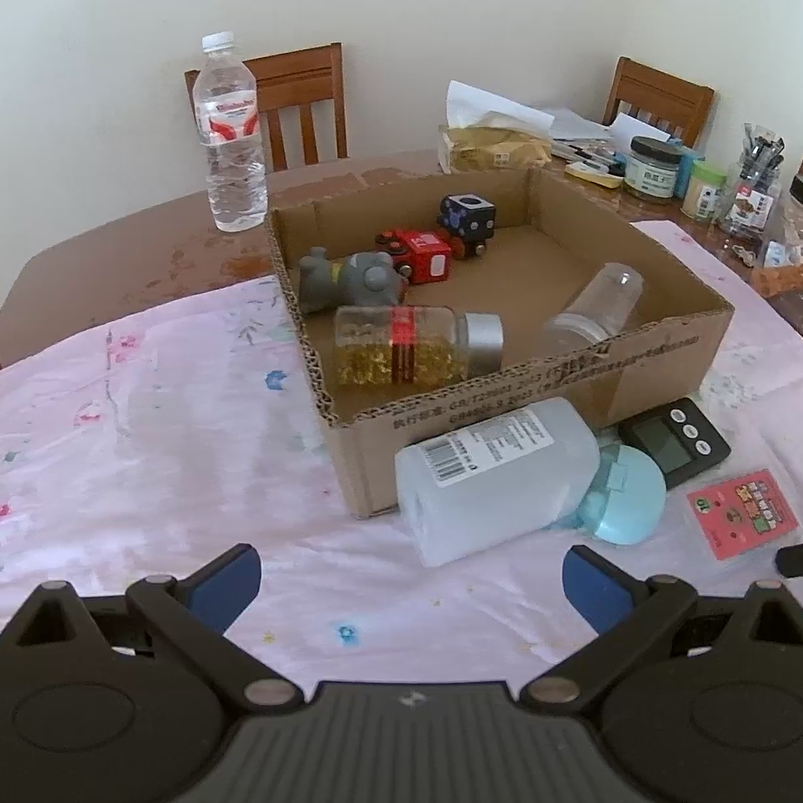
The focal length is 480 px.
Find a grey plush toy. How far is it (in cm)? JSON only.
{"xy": [365, 279], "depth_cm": 30.0}
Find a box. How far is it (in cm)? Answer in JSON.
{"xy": [555, 238], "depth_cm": 40.5}
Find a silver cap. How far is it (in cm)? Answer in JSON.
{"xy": [483, 328], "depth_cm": 25.7}
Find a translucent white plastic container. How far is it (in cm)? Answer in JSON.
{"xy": [476, 487], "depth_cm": 19.1}
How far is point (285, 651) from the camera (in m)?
0.20
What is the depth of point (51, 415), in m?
0.29
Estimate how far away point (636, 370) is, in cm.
24.1
